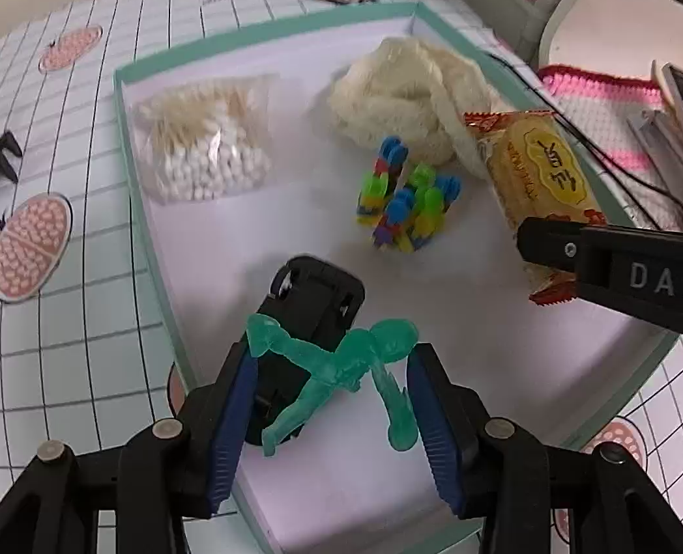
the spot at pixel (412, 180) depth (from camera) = 16.4 cm
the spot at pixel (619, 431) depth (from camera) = 16.2 cm
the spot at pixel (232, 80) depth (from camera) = 20.3 cm
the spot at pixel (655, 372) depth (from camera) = 17.7 cm
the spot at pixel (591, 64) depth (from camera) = 27.8 cm
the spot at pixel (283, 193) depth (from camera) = 19.9 cm
